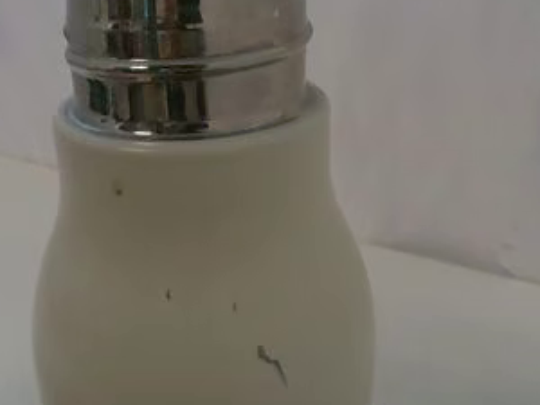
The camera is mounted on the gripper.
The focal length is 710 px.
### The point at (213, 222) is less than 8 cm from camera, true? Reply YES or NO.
NO

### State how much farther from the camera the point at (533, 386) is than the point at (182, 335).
Approximately 25.9 cm.

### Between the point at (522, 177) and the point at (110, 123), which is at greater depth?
The farther one is the point at (522, 177).

